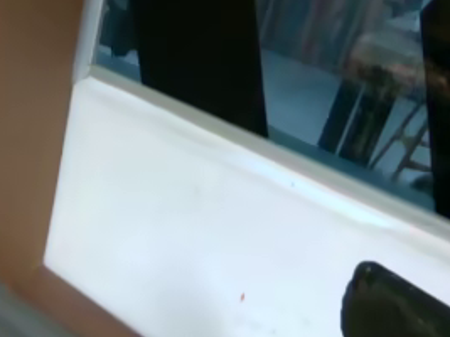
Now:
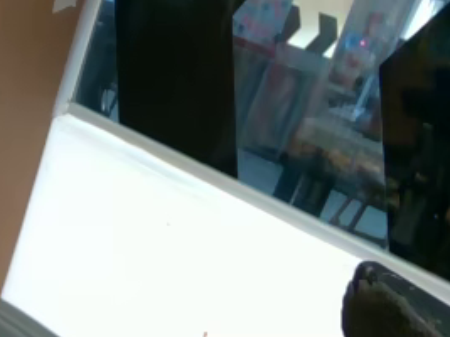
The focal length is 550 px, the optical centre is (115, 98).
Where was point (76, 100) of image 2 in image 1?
[97, 62]
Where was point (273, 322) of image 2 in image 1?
[312, 287]
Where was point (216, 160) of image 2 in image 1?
[245, 119]
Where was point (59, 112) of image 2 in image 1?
[80, 76]
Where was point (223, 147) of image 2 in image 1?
[251, 104]
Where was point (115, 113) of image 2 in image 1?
[138, 74]
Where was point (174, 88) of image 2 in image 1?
[195, 46]
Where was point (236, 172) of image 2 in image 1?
[266, 131]
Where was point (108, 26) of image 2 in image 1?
out of view
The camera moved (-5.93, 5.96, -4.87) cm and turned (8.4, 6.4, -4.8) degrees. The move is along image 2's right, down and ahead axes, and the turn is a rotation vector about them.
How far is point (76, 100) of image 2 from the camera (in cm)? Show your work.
Match in image 1: (97, 62)
Lens distortion: small
With the camera's turn undone = (97, 62) rotated by (-8.4, -6.4, 4.8) degrees = (35, 139)
Parallax in x = 35 − 76 = -41 px
Pixels from centre = 35 − 115 = -80 px
Depth = (focal length × move right − pixels from centre × move ahead) / parallax = (550 × (-5.93) − (-80) × (-4.87)) / (-41) = (-3261.5 − 389.6) / (-41) = -3651.1 / (-41) = 89.1 cm
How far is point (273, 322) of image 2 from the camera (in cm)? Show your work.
Match in image 1: (312, 287)
Lens distortion: small
With the camera's turn undone = (312, 287) rotated by (-8.4, -6.4, 4.8) degrees = (235, 389)
Parallax in y = 389 − 322 = 67 px
Pixels from centre = 389 − 98 = 291 px
Depth = (focal length × move down − pixels from centre × move ahead) / parallax = (550 × 5.96 − 291 × (-4.87)) / 67 = (3278 − (-1417.17)) / 67 = 4695.17 / 67 = 70.1 cm
